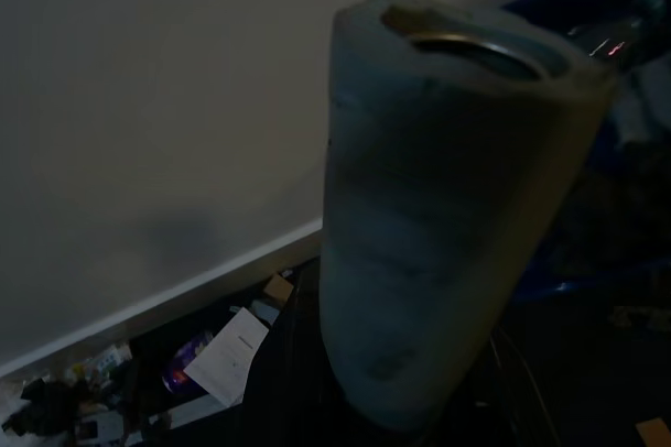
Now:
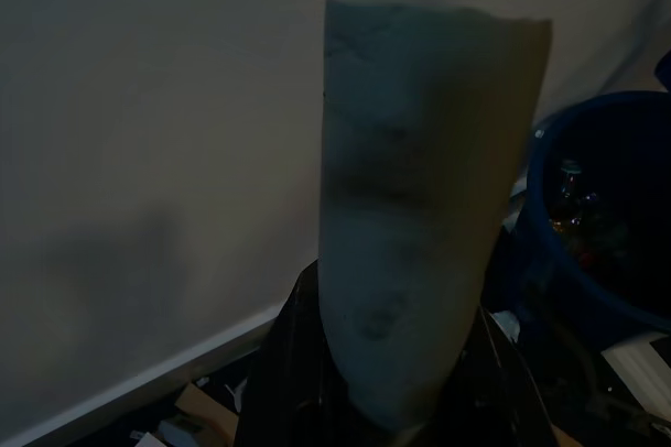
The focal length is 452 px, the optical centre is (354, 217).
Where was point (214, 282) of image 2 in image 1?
[292, 184]
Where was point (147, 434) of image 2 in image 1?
[242, 308]
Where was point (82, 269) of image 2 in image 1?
[182, 170]
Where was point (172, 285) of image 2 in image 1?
[256, 186]
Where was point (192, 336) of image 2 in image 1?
[275, 231]
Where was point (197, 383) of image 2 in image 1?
[282, 274]
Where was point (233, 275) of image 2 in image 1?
[308, 178]
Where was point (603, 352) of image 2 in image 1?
out of view
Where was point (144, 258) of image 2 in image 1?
[232, 161]
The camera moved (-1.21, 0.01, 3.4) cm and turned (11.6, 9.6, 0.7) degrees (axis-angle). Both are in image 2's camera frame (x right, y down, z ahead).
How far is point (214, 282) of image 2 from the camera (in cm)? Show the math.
In image 1: (292, 184)
Lens distortion: small
Corrected for the turn = (292, 184) rotated by (-11.6, -9.6, -0.7) degrees = (212, 278)
Disparity in y = 278 - 282 = -4 px, too small to triangulate
Depth ≈ 48.4 cm
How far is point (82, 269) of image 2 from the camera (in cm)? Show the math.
In image 1: (182, 170)
Lens distortion: small
Corrected for the turn = (182, 170) rotated by (-11.6, -9.6, -0.7) degrees = (88, 265)
Disparity in x = 88 - 82 = 6 px, too small to triangulate
Depth ≈ 38.1 cm
